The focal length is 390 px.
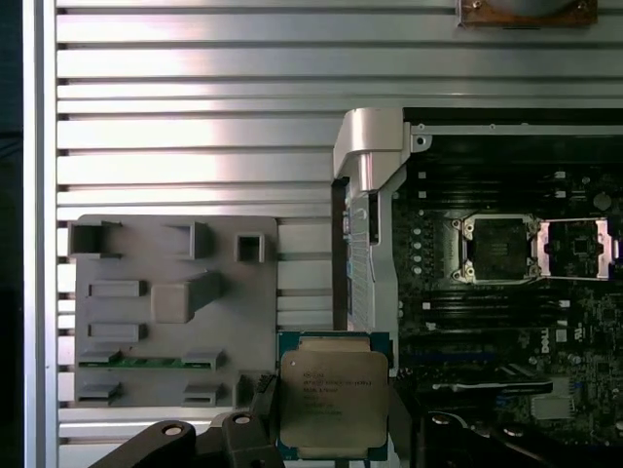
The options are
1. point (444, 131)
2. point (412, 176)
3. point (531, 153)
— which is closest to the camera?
point (444, 131)

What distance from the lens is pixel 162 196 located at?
1.400ft

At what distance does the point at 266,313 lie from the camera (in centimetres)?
42.2

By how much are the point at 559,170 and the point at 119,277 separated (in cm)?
48.7

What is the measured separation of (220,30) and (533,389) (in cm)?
48.4

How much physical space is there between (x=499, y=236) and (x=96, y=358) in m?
0.44

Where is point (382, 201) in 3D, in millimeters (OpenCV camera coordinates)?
(51, -27, 277)

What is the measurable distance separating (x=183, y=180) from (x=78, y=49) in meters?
0.19

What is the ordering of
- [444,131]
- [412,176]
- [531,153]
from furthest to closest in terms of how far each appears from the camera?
1. [412,176]
2. [531,153]
3. [444,131]

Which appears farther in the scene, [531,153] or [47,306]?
[47,306]

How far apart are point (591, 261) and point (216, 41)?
465 millimetres

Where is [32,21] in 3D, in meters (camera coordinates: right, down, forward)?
(-0.309, -0.242, 0.425)

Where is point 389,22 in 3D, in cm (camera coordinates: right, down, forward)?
(9.0, -24.5, 43.4)

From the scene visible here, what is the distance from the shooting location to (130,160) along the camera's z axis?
42.6 centimetres

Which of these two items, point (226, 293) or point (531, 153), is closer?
point (531, 153)

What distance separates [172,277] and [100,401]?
144 millimetres

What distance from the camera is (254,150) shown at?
0.43m

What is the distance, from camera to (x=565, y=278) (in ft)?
1.26

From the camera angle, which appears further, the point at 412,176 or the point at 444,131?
the point at 412,176

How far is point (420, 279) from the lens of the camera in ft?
1.35

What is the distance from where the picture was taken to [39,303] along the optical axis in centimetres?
42.3

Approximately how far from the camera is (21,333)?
123.1 centimetres

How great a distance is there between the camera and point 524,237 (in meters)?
0.41
